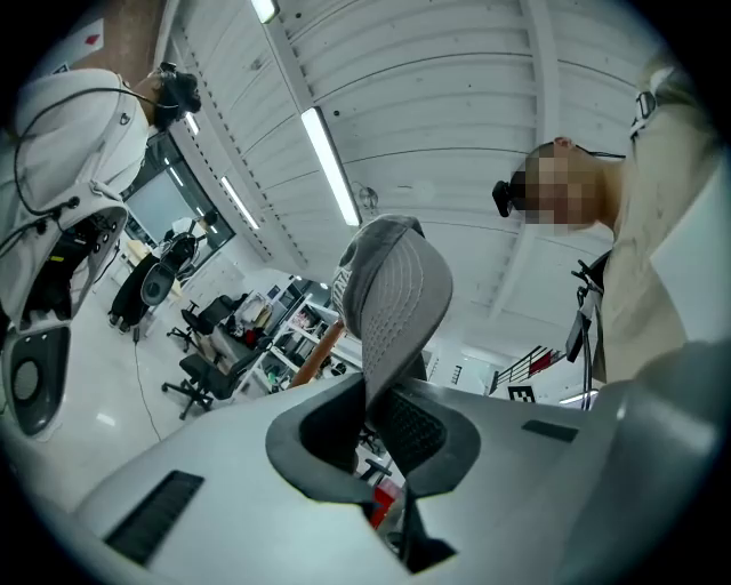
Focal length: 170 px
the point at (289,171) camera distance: 2.0 meters
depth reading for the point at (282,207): 2.8 meters
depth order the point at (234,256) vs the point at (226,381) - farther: The point at (234,256)
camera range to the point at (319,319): 2.9 meters
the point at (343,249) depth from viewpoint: 2.9 meters
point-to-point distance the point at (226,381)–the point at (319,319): 1.8 meters
